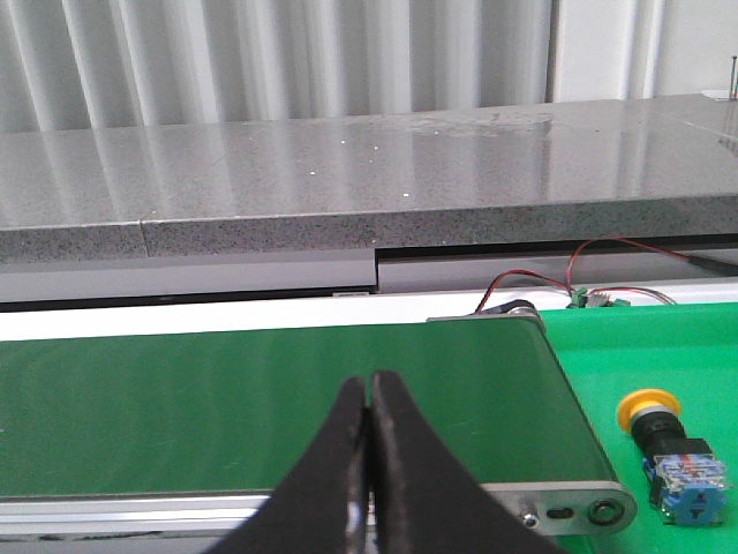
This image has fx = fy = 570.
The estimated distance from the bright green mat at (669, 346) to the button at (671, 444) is 156mm.
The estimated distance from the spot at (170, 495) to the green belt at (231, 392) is 76mm.
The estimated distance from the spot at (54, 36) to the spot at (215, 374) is 913mm.
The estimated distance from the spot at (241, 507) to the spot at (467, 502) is 220mm.
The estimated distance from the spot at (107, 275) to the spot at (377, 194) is 291mm.
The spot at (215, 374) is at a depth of 351mm.
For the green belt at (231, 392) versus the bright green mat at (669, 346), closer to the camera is the green belt.
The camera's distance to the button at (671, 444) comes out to 325mm.
